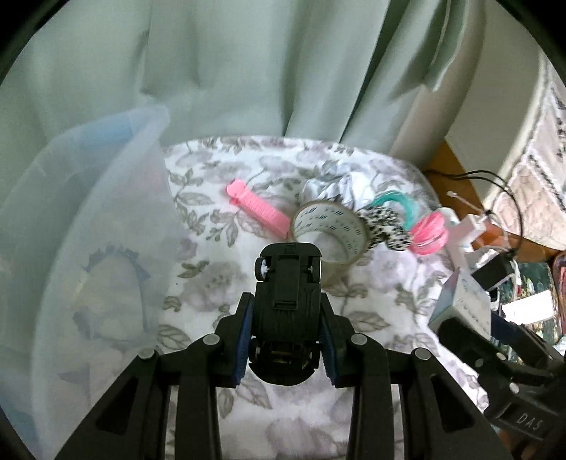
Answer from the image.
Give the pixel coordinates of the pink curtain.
Not in the image
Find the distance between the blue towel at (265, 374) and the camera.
Not found
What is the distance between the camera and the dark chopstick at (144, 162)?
Not found
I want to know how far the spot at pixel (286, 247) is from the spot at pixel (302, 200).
~153 mm
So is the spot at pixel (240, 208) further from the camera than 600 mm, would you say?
No
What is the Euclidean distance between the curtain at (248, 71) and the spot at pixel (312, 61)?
~100 mm
